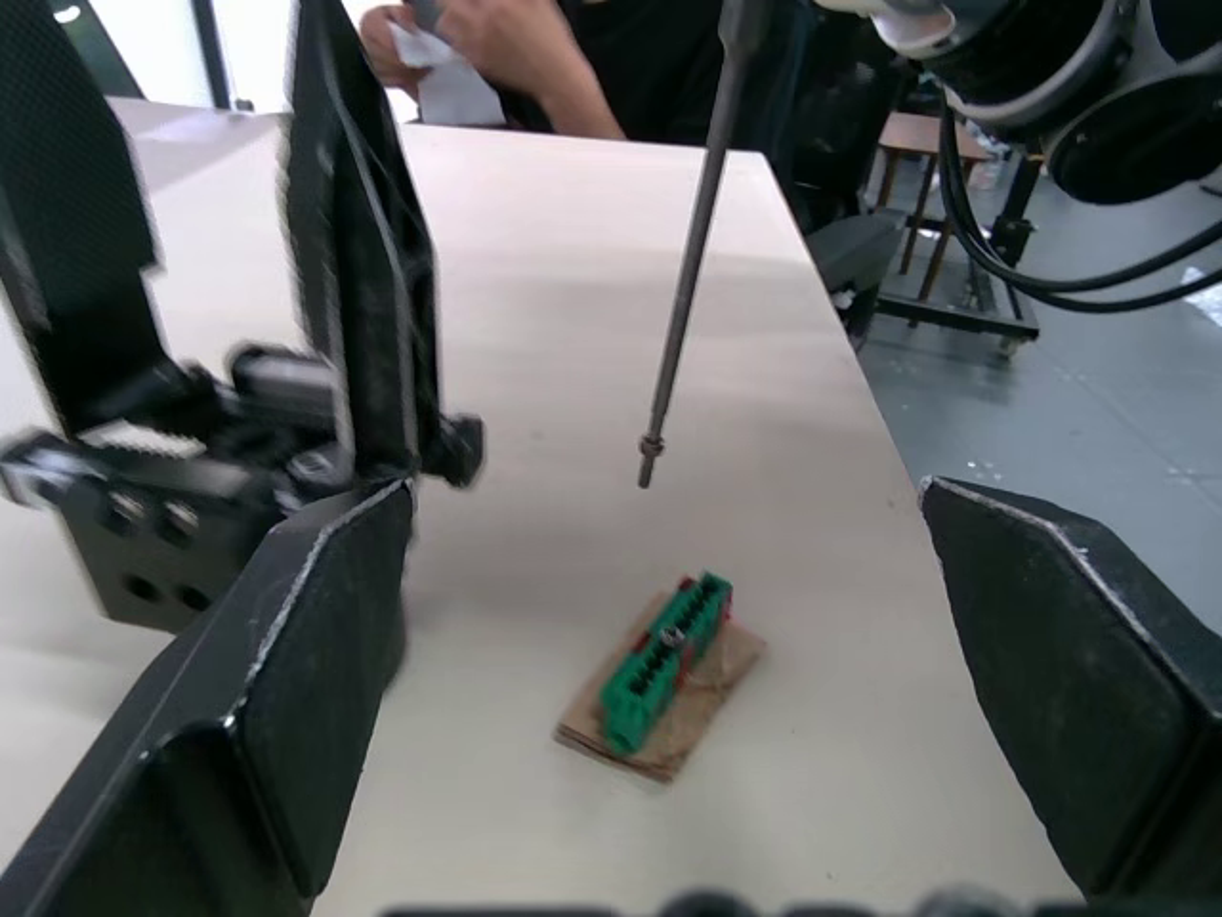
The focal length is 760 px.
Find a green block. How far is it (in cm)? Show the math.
Position in the image: (684, 629)
Edge pixels: (638, 644), (684, 675)
Apparent size = sqrt((684 - 638)^2 + (675 - 644)^2) = 55 px
Actual size ≈ 1.2 cm
Depth = focal length * actual size / apparent size = 760 * 1.2 / 55 = 16.6 cm
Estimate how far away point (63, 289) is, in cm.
12.3
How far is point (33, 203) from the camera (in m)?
0.114
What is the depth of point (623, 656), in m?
0.182
